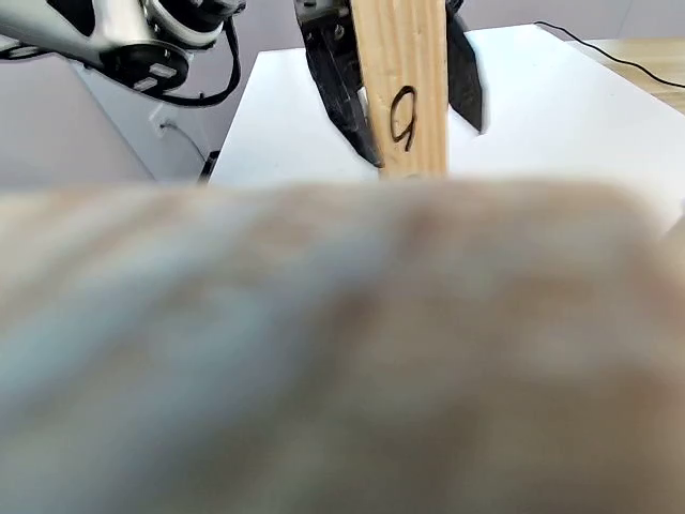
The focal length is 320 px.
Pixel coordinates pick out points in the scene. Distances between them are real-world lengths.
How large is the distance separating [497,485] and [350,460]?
0.108 feet

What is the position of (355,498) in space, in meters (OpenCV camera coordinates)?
(0.001, 0.051, 0.071)

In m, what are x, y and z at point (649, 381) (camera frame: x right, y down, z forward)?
(0.085, 0.033, 0.091)

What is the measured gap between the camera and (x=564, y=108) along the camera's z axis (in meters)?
0.52

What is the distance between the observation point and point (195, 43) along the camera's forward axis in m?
0.28

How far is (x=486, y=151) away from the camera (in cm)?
46.1

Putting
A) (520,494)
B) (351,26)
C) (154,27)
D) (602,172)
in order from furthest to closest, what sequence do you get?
(602,172) → (154,27) → (351,26) → (520,494)

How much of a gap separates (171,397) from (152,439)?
0.035 ft

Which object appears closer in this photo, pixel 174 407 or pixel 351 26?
pixel 174 407

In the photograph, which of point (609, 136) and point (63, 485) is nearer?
point (63, 485)

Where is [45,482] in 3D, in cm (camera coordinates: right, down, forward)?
(-7.3, 5.2, 7.6)

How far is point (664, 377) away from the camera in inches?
3.65

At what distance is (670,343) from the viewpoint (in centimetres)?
10.4

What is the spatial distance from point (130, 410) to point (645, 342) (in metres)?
0.16

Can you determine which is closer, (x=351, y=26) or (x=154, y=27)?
(x=351, y=26)

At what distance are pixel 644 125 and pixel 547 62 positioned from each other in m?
0.30

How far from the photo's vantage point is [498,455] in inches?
3.02

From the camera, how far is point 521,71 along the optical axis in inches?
25.54

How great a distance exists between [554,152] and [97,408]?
52.8 cm

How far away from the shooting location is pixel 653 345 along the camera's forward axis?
103 millimetres

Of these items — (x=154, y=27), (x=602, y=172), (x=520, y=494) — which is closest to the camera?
(x=520, y=494)

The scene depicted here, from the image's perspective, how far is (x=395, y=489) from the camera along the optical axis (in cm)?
7.2

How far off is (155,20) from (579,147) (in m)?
0.50
